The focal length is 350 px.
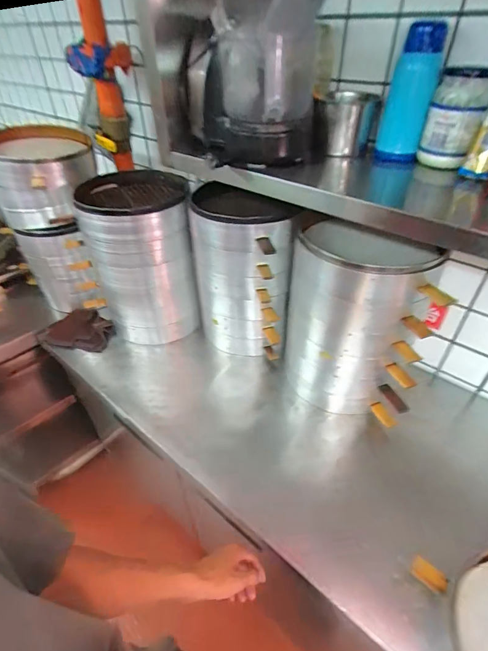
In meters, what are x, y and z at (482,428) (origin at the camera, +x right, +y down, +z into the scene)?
(0.599, 0.259, 0.876)

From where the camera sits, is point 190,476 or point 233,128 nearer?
point 233,128

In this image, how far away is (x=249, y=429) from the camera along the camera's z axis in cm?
81.5

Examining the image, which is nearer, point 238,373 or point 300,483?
point 300,483

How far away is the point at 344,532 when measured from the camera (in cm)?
65.6

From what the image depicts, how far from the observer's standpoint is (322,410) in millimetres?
850

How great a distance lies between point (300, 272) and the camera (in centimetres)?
77.0

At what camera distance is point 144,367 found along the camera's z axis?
965mm

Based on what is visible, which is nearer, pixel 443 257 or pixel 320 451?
pixel 443 257

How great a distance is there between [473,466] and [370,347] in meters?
0.472

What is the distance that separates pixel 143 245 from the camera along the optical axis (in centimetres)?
82.3

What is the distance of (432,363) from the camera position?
90.9cm

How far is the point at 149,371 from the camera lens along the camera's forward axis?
95.1 cm

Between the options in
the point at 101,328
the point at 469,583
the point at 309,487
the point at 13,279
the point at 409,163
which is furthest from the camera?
the point at 13,279

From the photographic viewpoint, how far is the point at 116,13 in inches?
38.25

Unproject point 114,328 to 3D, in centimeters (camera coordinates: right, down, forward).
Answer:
(-37.8, 1.1, 102.9)

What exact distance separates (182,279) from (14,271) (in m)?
0.695

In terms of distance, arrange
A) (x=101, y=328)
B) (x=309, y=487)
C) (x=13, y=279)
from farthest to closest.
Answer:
(x=13, y=279), (x=101, y=328), (x=309, y=487)

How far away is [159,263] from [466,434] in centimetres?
88.6

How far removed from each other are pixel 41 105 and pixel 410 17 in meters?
1.422

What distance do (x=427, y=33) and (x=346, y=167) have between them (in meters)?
0.224

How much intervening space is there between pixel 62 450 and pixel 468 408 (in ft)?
4.892

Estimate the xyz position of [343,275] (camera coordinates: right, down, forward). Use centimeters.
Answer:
(17.4, -8.6, 61.2)
